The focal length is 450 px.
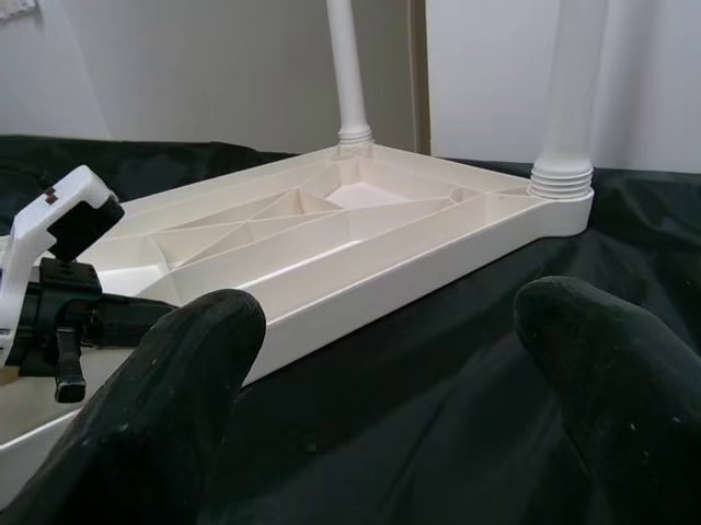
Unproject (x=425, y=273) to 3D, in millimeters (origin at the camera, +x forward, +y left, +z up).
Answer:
(327, -56, -13)

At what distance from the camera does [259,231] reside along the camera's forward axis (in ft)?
1.406

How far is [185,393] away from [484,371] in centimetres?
22.8

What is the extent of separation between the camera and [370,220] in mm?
442

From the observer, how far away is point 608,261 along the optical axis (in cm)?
36.3

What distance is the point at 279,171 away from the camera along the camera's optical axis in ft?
1.777

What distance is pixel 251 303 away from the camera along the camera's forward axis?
97 millimetres

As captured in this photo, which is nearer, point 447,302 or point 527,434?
point 527,434

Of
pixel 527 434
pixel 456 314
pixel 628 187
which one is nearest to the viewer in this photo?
pixel 527 434

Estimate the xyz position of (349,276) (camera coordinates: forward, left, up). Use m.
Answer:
(0.342, 0.000, -0.015)

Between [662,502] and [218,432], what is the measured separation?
0.068 meters

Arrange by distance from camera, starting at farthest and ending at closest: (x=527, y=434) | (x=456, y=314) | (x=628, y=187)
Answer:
(x=628, y=187) → (x=456, y=314) → (x=527, y=434)

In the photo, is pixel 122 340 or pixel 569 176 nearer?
pixel 122 340

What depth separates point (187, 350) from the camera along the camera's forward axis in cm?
7.0

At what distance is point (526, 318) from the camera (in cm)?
9.7

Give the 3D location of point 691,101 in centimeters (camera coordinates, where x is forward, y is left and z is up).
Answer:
(42.6, -33.2, 15.1)

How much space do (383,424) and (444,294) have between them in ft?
0.438

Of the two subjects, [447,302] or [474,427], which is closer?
[474,427]

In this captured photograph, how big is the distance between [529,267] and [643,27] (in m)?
0.283

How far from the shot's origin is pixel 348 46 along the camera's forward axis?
1.836 ft

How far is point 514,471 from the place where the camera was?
0.660ft

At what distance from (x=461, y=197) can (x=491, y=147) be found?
172 mm

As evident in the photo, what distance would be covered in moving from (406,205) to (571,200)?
14.9cm
